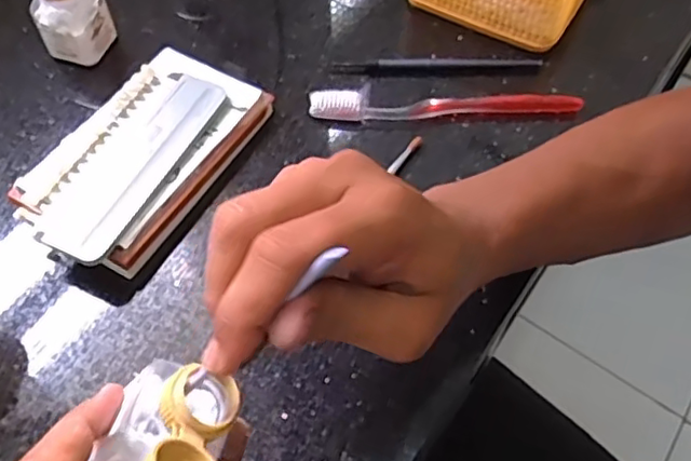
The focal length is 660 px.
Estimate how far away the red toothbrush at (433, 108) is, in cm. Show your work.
Edges: (308, 104), (583, 104)
Physical size parallel to the image plane ≈ 19.5 cm
Apparent size = 583 - 308 = 275 px
Depth = focal length * physical size / apparent size = 660 * 19.5 / 275 = 46.8 cm
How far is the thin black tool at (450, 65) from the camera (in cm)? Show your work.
Edges: (333, 68), (543, 62)
Physical size parallel to the image plane ≈ 15.9 cm
Apparent size = sqrt((543 - 333)^2 + (68 - 62)^2) = 210 px
Depth = focal length * physical size / apparent size = 660 * 15.9 / 210 = 50.0 cm
